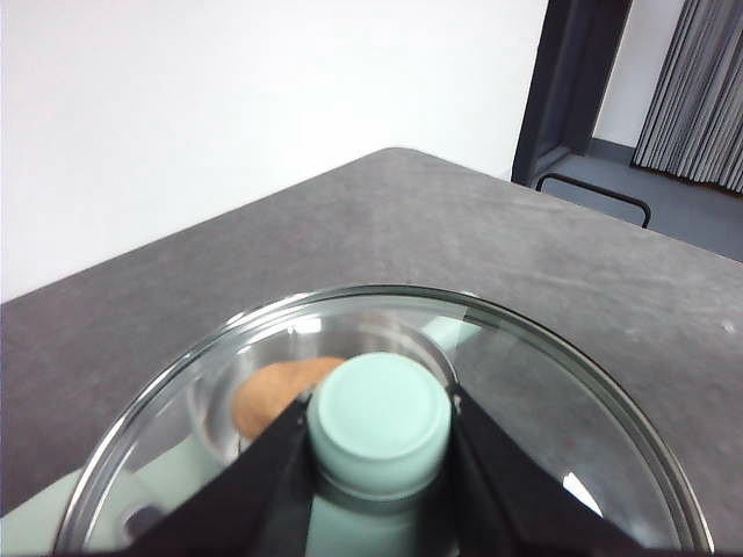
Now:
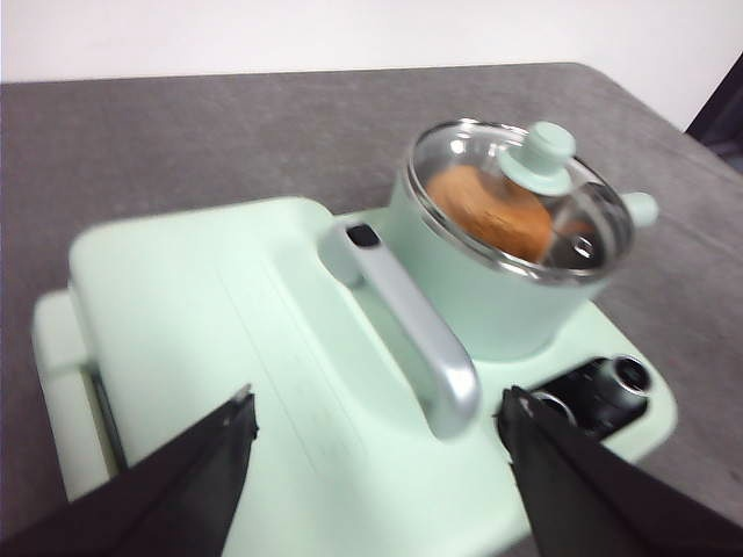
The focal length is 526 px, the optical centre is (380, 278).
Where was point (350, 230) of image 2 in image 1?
[129, 519]
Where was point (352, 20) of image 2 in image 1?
[138, 195]
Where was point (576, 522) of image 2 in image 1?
on the gripper
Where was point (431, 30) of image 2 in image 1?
[230, 173]
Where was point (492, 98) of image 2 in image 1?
[316, 213]
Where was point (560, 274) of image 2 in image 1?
hidden
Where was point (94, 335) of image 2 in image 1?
out of view
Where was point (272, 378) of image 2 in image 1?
out of view
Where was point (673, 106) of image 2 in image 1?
[493, 147]
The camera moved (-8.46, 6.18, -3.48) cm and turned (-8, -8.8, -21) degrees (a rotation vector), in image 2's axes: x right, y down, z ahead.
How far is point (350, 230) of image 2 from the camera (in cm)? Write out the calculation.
Match in image 1: (129, 519)
Lens distortion: small
With the camera's turn undone = (129, 519) rotated by (8, 8.8, 21) degrees = (180, 345)
Disparity in x = 180 − 350 = -170 px
Pixels from centre = 180 − 380 = -200 px
Depth = (focal length × move right − pixels from centre × move ahead) ÷ disparity = (526 × (-8.46) − (-200) × (-3.48)) ÷ (-170) = (-4449.96 − 696) ÷ (-170) = -5145.96 ÷ (-170) = 30.3 cm
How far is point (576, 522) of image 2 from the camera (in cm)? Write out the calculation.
Match in image 1: it moves with the camera, so can't triangulate
Depth ≈ 8.5 cm
